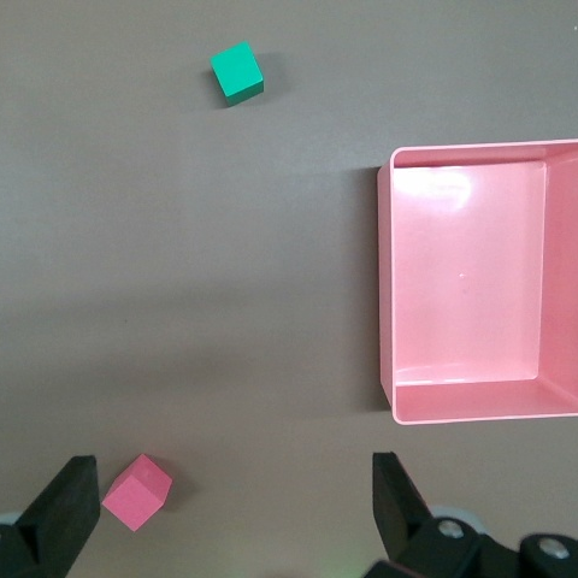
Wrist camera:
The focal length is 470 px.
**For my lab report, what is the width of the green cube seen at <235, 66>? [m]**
~0.05 metres

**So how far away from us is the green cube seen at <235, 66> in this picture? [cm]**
~55 centimetres

